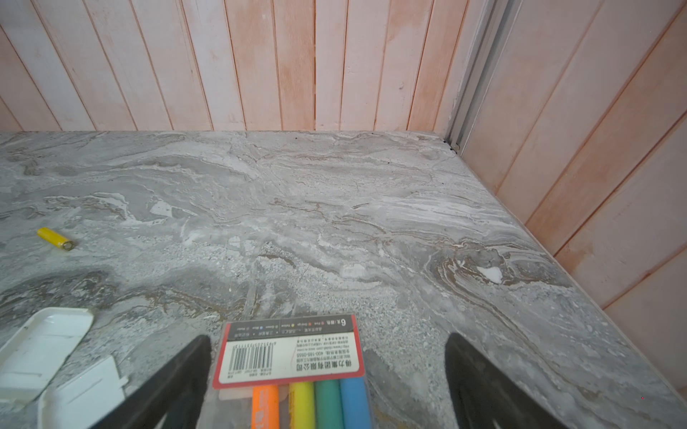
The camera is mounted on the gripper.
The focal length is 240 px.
The fingertips would draw even with the yellow battery located at <46, 233> after a forward move of 5.7 inches.
The left-right offset of the yellow battery located at <46, 233> with respect to the end effector is 10.9 inches to the left.
